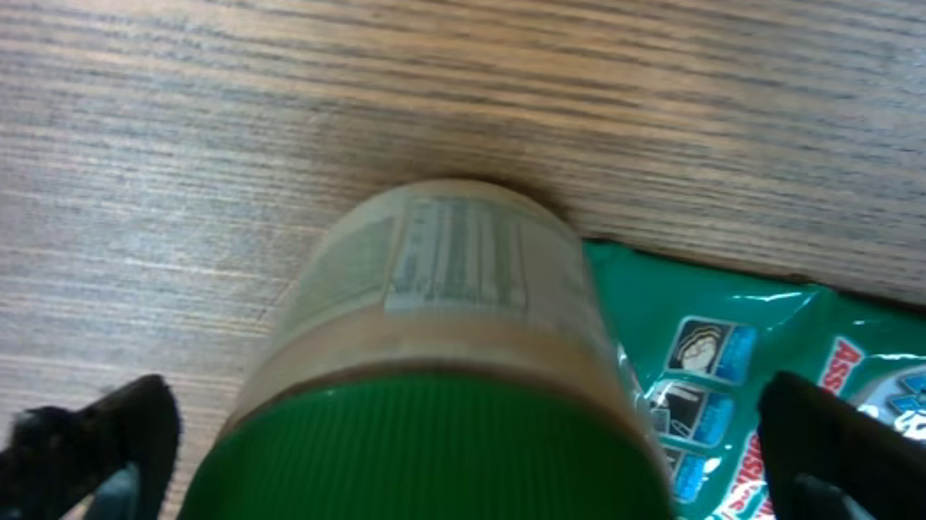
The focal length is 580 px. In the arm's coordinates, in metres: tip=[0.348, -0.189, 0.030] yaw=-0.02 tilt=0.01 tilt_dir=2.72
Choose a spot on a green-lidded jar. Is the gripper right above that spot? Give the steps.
Green-lidded jar: pixel (440, 402)
Spot straight below the gripper: (470, 270)
Error right in the picture ≈ -0.003 m
Error up in the picture ≈ 0.021 m, ignoring height (the point only appears below the landing spot because of the viewpoint)
Picture right, in the arm's axes = (cos(yaw), sin(yaw)) = (cos(-0.02), sin(-0.02)) = (1.000, -0.020)
Picture up, in the arm's axes = (-sin(yaw), cos(yaw)) = (0.020, 1.000)
Move = error right * picture right + error up * picture up = -0.003 * (1.000, -0.020) + 0.021 * (0.020, 1.000) = (-0.003, 0.021) m
New position = tip + move = (0.348, -0.189) + (-0.003, 0.021) = (0.345, -0.168) m
Distance to move = sqrt((-0.003)^2 + 0.021^2) = 0.021 m
Lined up (within 0.02 m)? 0.021 >= 0.02, so no
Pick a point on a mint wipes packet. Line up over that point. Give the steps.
Mint wipes packet: pixel (713, 326)
Spot straight below the gripper: (470, 270)
Error right in the picture ≈ 0.057 m
Error up in the picture ≈ -0.013 m
Picture right, in the arm's axes = (cos(yaw), sin(yaw)) = (cos(-0.02), sin(-0.02)) = (1.000, -0.020)
Picture up, in the arm's axes = (-sin(yaw), cos(yaw)) = (0.020, 1.000)
Move = error right * picture right + error up * picture up = 0.057 * (1.000, -0.020) + (-0.013) * (0.020, 1.000) = (0.057, -0.014) m
New position = tip + move = (0.348, -0.189) + (0.057, -0.014) = (0.405, -0.203) m
Distance to move = sqrt(0.057^2 + (-0.014)^2) = 0.059 m
Lined up before the move (within 0.02 m)? 0.059 >= 0.02, so no
